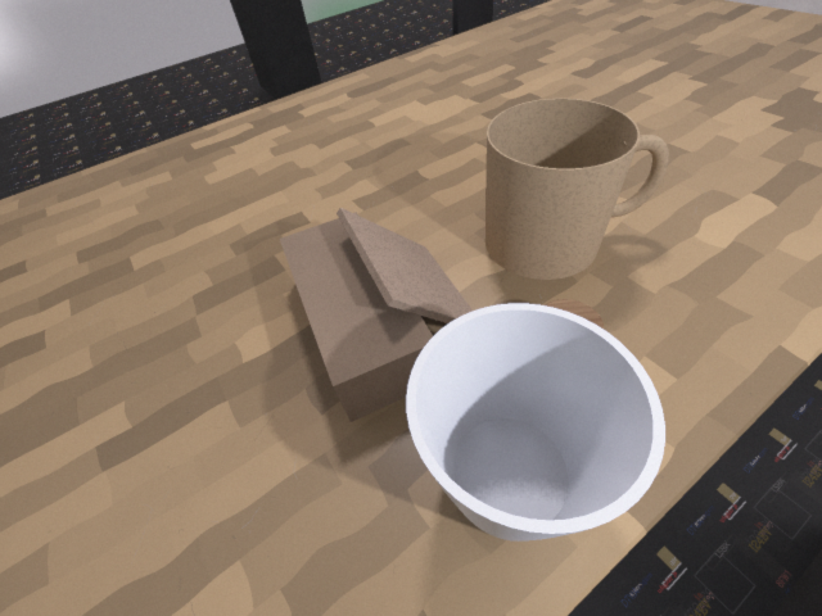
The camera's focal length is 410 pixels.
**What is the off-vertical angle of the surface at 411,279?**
44 degrees

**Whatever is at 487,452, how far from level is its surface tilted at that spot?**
0 degrees

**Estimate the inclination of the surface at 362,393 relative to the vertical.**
0 degrees

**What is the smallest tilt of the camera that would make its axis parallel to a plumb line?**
41 degrees

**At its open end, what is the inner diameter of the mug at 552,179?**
91 millimeters

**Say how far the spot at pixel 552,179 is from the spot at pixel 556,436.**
148 millimeters

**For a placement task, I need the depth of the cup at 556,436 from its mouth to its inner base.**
83 millimeters

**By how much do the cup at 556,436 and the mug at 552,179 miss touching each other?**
98 millimeters

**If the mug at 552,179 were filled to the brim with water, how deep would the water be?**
89 millimeters

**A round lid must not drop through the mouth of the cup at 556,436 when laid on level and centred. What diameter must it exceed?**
86 millimeters

